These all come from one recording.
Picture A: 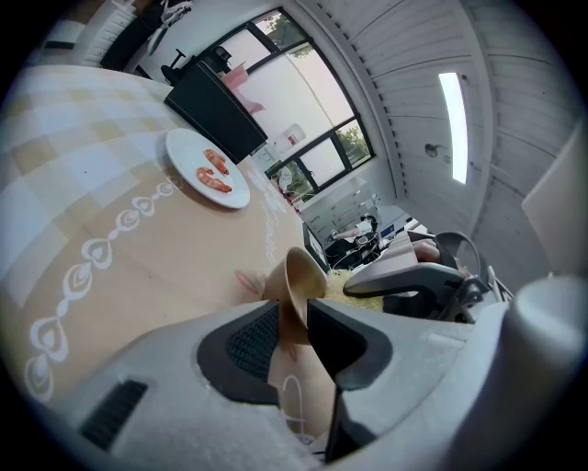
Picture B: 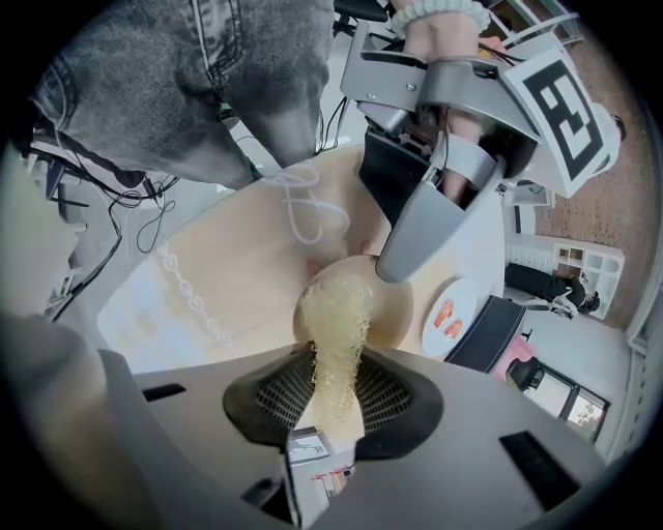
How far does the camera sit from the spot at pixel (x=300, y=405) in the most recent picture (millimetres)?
61 millimetres from the camera.
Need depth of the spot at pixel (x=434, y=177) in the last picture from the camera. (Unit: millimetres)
Estimated at 74 millimetres.
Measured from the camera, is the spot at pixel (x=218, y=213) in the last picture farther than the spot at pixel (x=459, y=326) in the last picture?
No.
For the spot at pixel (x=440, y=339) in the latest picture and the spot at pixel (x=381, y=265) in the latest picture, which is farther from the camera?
Probably the spot at pixel (x=440, y=339) in the latest picture.
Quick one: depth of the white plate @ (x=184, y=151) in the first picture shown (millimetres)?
Approximately 140 millimetres.
